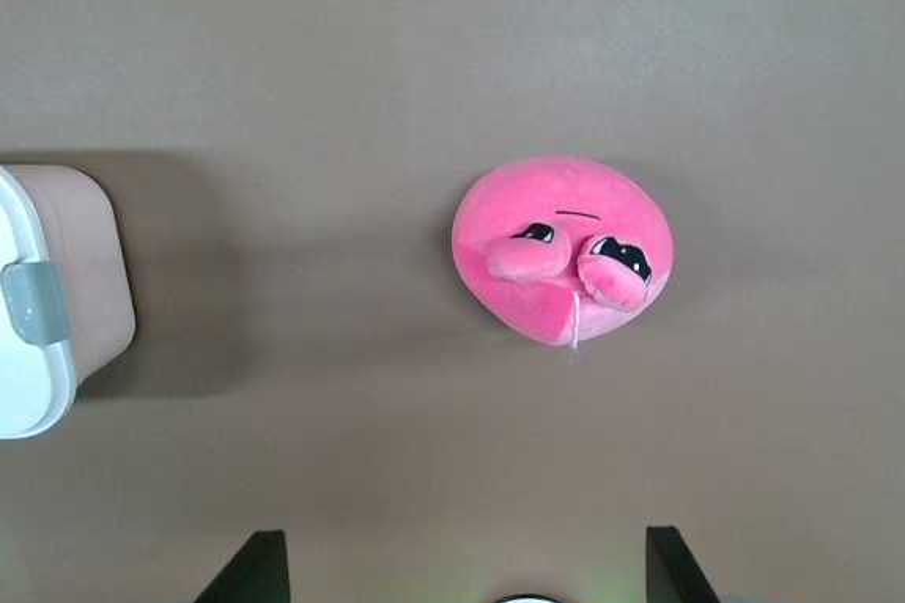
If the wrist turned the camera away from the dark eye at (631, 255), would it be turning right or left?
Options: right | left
left
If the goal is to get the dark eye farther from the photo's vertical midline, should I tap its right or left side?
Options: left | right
left
